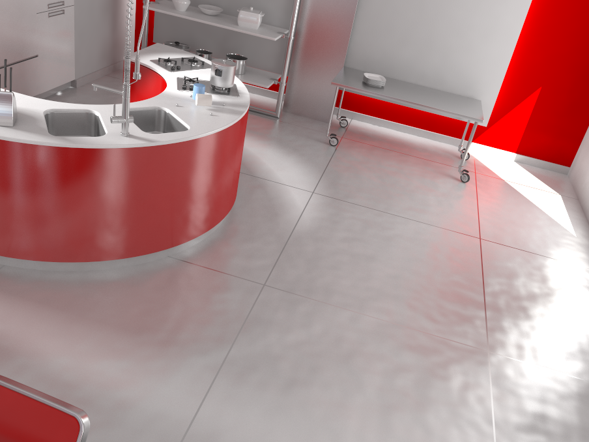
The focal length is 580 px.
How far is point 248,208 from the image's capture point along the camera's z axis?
15.4 ft

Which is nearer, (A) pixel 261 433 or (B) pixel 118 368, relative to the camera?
(A) pixel 261 433

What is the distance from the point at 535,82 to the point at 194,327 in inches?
192

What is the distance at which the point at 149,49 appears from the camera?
495cm

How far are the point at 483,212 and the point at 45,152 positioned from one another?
12.7 feet

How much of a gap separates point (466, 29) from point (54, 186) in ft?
14.8

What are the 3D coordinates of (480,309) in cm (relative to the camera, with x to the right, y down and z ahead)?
(130, 62, 403)

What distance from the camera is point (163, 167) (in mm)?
3486

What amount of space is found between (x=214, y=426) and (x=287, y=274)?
1.38 metres

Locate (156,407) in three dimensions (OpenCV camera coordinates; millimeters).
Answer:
(-675, 911, 2843)

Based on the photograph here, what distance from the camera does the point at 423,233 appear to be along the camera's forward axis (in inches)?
190

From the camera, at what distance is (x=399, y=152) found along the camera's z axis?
6.33m

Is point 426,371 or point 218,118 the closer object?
point 426,371

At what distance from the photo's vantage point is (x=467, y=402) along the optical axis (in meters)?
3.23

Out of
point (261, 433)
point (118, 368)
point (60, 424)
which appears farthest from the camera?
point (118, 368)

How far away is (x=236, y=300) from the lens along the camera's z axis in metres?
3.65

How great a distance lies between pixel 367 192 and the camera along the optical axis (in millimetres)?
5322

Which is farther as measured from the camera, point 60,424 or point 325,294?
point 325,294

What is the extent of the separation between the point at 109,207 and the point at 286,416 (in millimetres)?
1579

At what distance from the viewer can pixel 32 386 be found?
2.83 metres

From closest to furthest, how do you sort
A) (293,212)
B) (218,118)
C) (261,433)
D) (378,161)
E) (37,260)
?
1. (261,433)
2. (37,260)
3. (218,118)
4. (293,212)
5. (378,161)

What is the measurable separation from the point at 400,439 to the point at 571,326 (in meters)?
1.83

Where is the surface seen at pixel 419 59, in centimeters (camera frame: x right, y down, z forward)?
(135, -175, 622)
